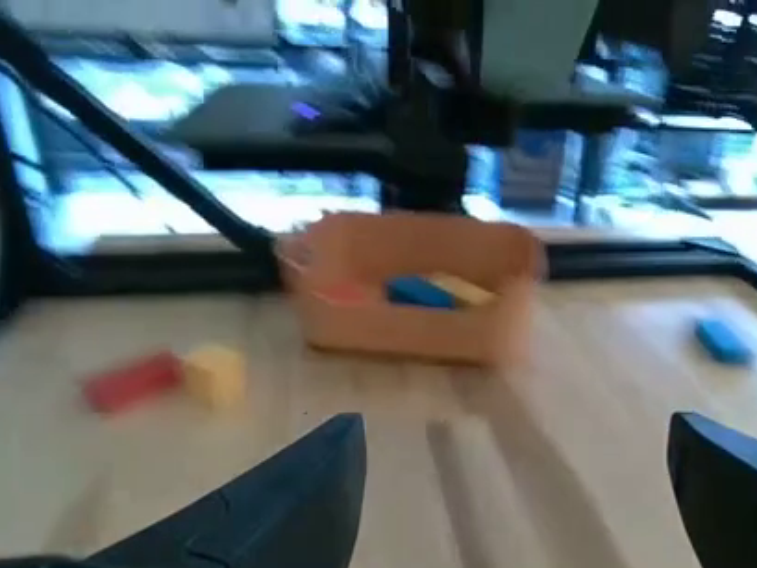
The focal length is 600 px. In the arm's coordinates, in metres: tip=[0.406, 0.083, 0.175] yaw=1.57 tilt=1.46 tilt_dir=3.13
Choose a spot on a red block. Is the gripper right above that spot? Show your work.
Red block: pixel (145, 378)
Going straight down, the gripper lands: below the picture
Offset right in the picture ≈ -0.226 m
Offset up in the picture ≈ 0.268 m
Picture right, in the arm's axes = (cos(yaw), sin(yaw)) = (cos(1.57), sin(1.57)) = (0.001, 1.000)
Picture up, in the arm's axes = (-sin(yaw), cos(yaw)) = (-1.000, 0.001)
Move = offset right * picture right + offset up * picture up = -0.226 * (0.001, 1.000) + 0.268 * (-1.000, 0.001) = (-0.268, -0.226) m
New position = tip + move = (0.406, 0.083) + (-0.268, -0.226) = (0.138, -0.143) m
Length of the move = sqrt((-0.268)^2 + (-0.226)^2) = 0.351 m
Lined up (within 0.02 m)? 0.351 >= 0.02, so no
